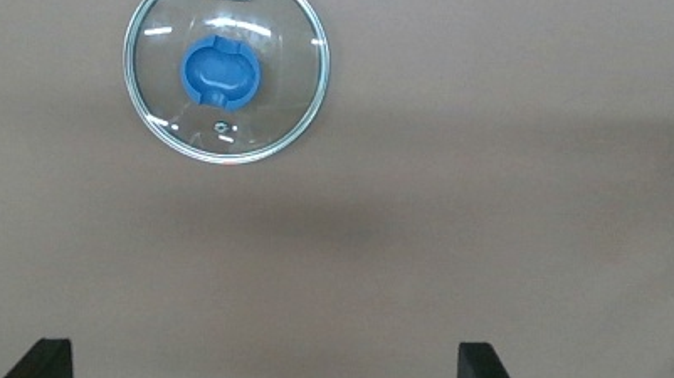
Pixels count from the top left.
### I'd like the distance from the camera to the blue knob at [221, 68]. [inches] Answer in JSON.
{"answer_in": 20.4}

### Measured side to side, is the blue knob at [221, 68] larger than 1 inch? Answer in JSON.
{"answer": true}

